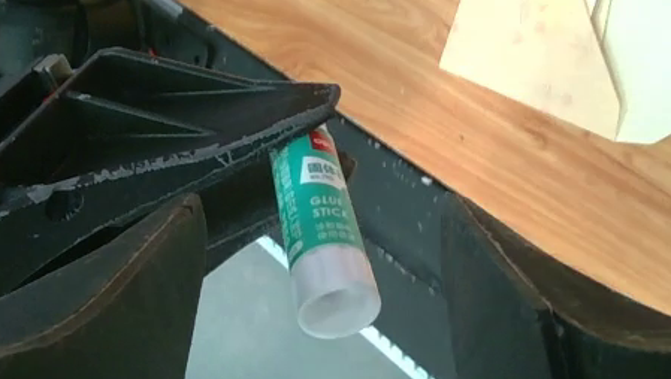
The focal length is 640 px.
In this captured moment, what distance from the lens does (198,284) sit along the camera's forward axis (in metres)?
0.139

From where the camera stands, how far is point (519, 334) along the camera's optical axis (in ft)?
0.285

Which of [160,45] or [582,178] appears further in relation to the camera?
[160,45]

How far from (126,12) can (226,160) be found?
0.393 m

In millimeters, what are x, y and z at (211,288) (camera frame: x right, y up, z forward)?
(-108, -85, 562)

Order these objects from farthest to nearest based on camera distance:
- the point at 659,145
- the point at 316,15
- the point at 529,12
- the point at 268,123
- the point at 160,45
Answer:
1. the point at 160,45
2. the point at 316,15
3. the point at 529,12
4. the point at 659,145
5. the point at 268,123

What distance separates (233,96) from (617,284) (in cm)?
26.3

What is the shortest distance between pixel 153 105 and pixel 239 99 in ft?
0.101

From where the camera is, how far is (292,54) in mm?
465

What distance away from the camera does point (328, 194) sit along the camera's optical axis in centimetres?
16.9

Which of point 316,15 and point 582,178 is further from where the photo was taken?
point 316,15

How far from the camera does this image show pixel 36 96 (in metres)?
0.195

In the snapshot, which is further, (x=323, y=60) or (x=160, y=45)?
(x=160, y=45)

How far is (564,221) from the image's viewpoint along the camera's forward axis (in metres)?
0.374

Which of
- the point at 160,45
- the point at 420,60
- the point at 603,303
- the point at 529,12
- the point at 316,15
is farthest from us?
the point at 160,45

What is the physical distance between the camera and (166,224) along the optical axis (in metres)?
0.118

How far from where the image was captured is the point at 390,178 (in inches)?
17.07

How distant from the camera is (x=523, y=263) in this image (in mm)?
100

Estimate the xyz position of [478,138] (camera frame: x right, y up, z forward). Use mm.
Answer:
(88, 32, 394)

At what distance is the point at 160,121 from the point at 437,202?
259mm

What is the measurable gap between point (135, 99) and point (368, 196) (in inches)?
10.12

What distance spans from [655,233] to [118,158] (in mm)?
285

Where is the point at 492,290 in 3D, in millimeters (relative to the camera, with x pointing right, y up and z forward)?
(24, -15, 100)
